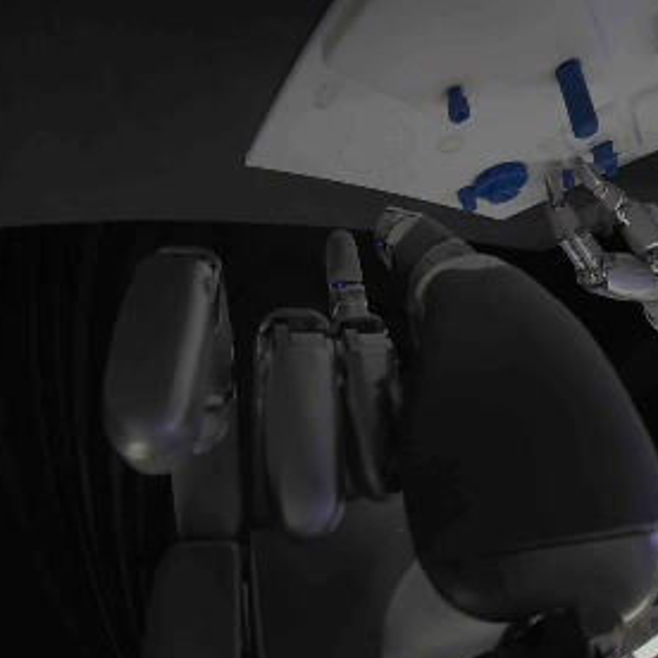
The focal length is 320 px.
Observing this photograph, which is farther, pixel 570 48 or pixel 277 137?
pixel 277 137

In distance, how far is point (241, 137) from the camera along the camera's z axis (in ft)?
0.678

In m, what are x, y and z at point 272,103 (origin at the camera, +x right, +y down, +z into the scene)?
(-0.039, -0.109, 0.181)

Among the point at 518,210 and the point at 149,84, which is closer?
the point at 149,84

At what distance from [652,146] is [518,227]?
11.30 inches

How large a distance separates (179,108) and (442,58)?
0.152 metres

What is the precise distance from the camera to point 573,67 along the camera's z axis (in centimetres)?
12.1

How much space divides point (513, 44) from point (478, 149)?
12.7 centimetres

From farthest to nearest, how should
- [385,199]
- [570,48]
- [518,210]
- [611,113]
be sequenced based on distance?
1. [518,210]
2. [385,199]
3. [611,113]
4. [570,48]

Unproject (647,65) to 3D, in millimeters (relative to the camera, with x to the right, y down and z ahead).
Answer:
(212, -151, 116)

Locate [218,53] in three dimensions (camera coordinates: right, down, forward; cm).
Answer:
(-6.4, -11.0, 14.1)

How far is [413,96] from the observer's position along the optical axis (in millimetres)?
159

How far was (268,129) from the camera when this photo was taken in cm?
19.6

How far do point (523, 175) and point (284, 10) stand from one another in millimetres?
264

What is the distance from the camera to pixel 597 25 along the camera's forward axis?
9.9cm

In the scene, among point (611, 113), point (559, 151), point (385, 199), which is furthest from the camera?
point (385, 199)

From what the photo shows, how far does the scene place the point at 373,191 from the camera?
0.314 m

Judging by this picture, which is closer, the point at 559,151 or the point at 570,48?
the point at 570,48

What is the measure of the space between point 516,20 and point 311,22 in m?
0.100

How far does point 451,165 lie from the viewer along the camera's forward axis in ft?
0.877

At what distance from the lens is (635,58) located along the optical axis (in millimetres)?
114

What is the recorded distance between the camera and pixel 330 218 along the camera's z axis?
35.8 cm

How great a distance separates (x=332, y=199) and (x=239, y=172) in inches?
4.09
